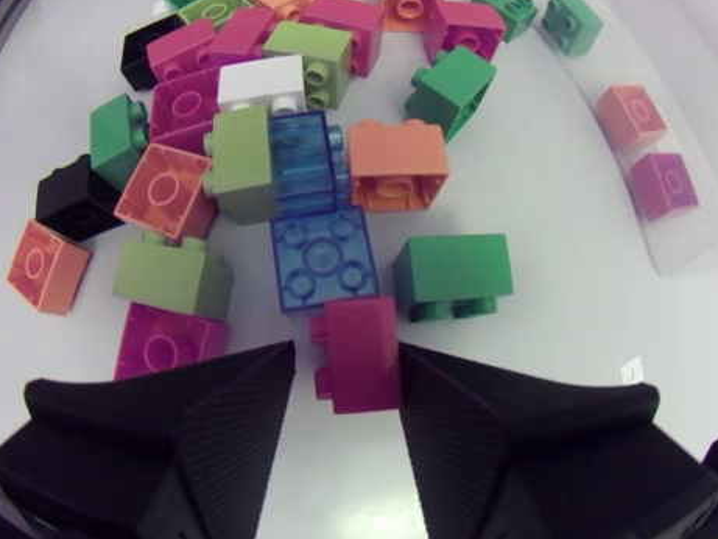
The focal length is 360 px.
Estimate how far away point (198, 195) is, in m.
0.11
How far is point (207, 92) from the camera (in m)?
0.13
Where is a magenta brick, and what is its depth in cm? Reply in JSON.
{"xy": [362, 355], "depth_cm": 9.2}
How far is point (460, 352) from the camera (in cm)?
12.3
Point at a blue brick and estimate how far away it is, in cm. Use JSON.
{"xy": [318, 264], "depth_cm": 11.1}
